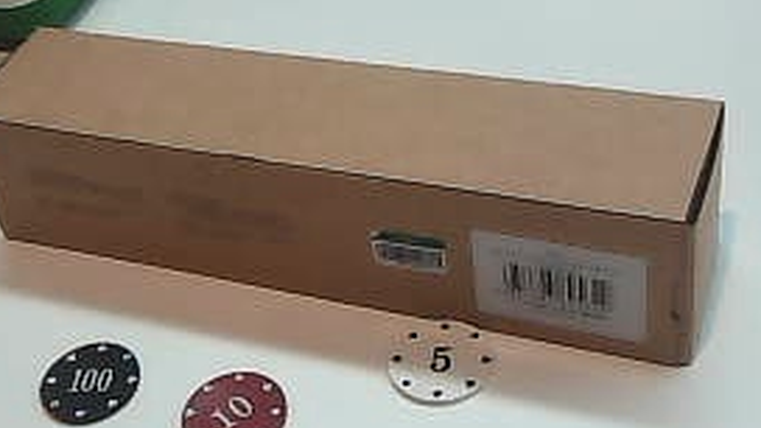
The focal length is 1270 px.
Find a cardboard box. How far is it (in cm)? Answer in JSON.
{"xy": [348, 188], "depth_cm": 44.8}
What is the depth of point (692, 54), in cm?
56.2
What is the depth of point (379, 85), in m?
0.48
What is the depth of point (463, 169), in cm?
43.3
